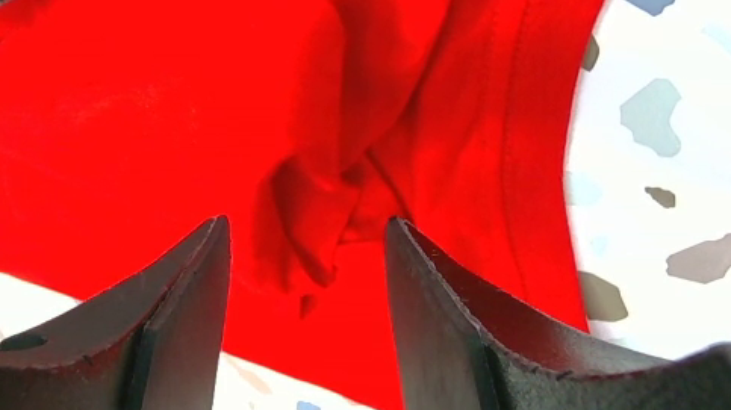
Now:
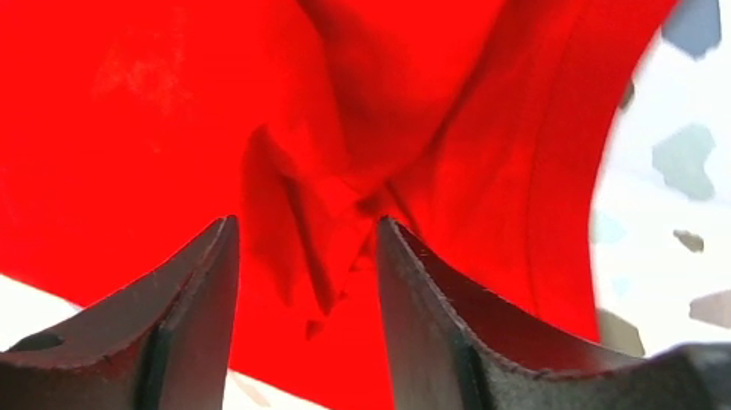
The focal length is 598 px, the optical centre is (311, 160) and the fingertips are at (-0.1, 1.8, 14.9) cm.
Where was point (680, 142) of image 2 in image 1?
[646, 99]
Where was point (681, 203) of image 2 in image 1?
[651, 159]
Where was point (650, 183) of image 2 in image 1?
[619, 140]
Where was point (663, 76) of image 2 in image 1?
[624, 32]
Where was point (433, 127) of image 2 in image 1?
[406, 97]
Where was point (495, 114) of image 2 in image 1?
[464, 82]
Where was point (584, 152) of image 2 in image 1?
[553, 117]
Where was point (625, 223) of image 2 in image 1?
[600, 183]
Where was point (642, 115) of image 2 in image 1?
[606, 73]
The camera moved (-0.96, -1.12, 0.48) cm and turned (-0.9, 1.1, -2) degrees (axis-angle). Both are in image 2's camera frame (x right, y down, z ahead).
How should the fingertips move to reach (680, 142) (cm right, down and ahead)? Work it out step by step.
Same point in image 1: (646, 99)
Lens distortion: small
With the camera's turn undone = (646, 99) rotated by (0.9, -1.1, 2) degrees = (634, 102)
Parallax in x = 634 - 680 = -46 px
Pixels from centre = 634 - 311 = 323 px
Depth = (focal length * move right - pixels from centre * move ahead) / parallax = (598 * (-0.96) - 323 * 0.48) / (-46) = (-574.08 - 155.04) / (-46) = -729.12 / (-46) = 15.9 cm
Right of the camera ~ 10.0 cm
Down from the camera ~ -0.5 cm
Offset = (right, down, depth) - fingertips = (10.0, -0.5, 15.9) - (-0.1, 1.8, 14.9) = (10.1, -2.3, 1.0) cm
Between the fingers? no
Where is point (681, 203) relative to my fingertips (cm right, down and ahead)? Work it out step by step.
Same point in image 1: (651, 159)
Lens distortion: small
With the camera's turn undone = (651, 159) rotated by (0.9, -1.1, 2) degrees = (636, 161)
Parallax in x = 636 - 681 = -45 px
Pixels from centre = 636 - 311 = 325 px
Depth = (focal length * move right - pixels from centre * move ahead) / parallax = (598 * (-0.96) - 325 * 0.48) / (-45) = (-574.08 - 156) / (-45) = -730.08 / (-45) = 16.2 cm
Right of the camera ~ 10.2 cm
Down from the camera ~ 1.2 cm
Offset = (right, down, depth) - fingertips = (10.2, 1.2, 16.2) - (-0.1, 1.8, 14.9) = (10.3, -0.6, 1.3) cm
Between the fingers? no
